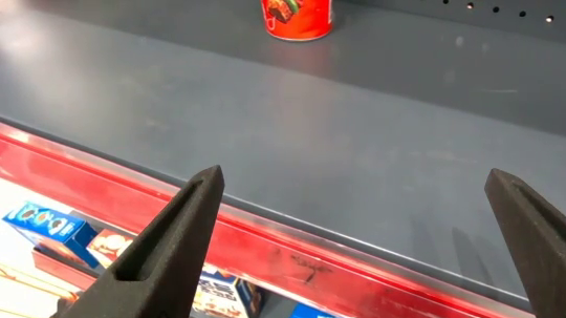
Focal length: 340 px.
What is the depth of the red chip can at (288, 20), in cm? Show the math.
Real span ≈ 5.9 cm
Edges: (264, 20), (331, 20)
Span in the image = 331 - 264 = 67 px
Depth = focal length × real span / span in the image = 340 × 5.9 / 67 = 29.9 cm
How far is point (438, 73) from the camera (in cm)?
25.8
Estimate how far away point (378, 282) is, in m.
0.166
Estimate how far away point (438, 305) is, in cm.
16.0
